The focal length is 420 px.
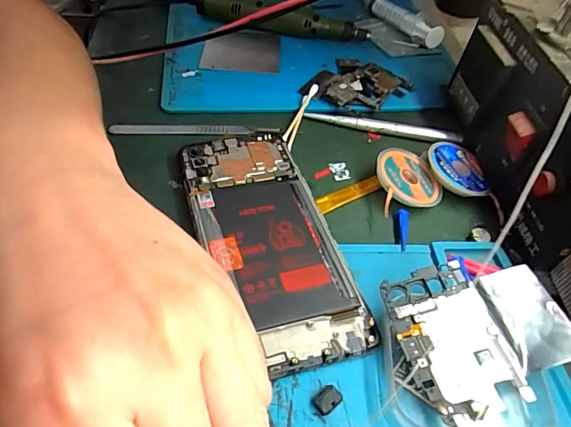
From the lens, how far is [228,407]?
0.374ft

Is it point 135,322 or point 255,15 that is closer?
point 135,322

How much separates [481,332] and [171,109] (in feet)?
0.810

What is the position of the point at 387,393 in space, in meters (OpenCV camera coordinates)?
(0.045, 0.081, 0.189)

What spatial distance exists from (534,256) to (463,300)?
64 mm

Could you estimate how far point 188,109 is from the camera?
313mm

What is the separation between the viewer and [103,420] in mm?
87

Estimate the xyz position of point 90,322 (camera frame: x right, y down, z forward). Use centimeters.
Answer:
(-4.6, 2.6, 9.5)

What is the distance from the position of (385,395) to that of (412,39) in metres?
0.315

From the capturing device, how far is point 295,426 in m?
0.175

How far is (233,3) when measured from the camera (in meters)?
0.386

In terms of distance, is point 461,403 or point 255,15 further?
point 255,15

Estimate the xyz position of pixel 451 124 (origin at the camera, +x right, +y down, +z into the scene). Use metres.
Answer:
(0.121, -0.065, 0.320)

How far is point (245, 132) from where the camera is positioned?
0.972 feet

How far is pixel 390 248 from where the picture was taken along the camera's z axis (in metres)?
0.243

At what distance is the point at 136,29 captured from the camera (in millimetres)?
388

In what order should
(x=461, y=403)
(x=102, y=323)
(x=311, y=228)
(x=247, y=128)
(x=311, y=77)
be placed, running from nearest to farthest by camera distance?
(x=102, y=323)
(x=461, y=403)
(x=311, y=228)
(x=247, y=128)
(x=311, y=77)

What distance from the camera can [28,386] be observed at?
86 mm

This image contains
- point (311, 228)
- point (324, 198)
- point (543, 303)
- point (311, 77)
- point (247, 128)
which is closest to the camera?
point (543, 303)

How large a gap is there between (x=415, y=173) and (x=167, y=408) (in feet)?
0.719

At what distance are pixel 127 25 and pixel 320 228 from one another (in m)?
0.294

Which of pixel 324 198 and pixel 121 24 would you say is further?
pixel 121 24

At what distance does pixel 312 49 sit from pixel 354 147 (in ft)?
0.434
